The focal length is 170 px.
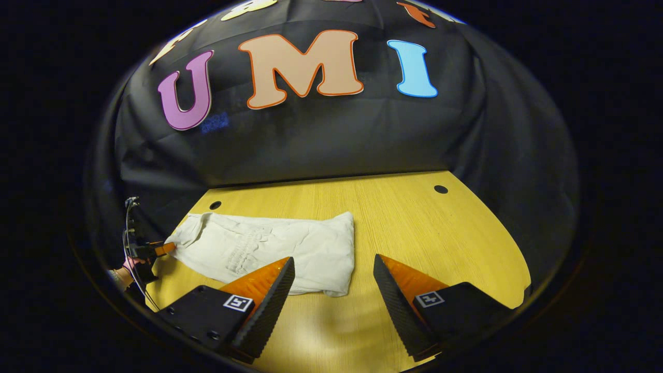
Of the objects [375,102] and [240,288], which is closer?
[240,288]

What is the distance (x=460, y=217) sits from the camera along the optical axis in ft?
1.29

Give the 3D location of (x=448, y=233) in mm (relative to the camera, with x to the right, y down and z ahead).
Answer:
(315, 132, 355)

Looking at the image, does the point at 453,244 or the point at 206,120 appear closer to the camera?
the point at 453,244

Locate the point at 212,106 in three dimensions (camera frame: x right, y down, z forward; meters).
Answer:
(-0.433, -0.345, 0.405)

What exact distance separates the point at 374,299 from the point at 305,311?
0.13 m

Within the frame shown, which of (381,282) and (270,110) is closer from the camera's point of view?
(381,282)

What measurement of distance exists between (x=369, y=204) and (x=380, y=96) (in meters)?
0.43

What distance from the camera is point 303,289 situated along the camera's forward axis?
0.26 meters

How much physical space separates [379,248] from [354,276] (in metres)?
0.10

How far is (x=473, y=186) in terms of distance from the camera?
0.65m

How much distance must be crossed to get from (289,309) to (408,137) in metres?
0.70

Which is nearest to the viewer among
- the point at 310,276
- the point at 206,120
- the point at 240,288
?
the point at 240,288

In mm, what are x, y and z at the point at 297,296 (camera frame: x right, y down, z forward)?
(-69, 235, 258)

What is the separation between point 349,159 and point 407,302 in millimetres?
576

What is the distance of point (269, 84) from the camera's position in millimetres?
406

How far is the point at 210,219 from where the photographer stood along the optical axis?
43.5 cm

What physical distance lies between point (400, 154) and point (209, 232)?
74.6 centimetres

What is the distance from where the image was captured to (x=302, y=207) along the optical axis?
526 millimetres

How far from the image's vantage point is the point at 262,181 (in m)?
0.63

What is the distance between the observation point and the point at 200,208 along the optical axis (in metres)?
0.54

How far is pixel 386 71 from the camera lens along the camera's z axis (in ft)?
1.35

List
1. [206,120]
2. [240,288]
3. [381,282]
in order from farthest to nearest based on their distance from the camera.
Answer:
[206,120], [381,282], [240,288]
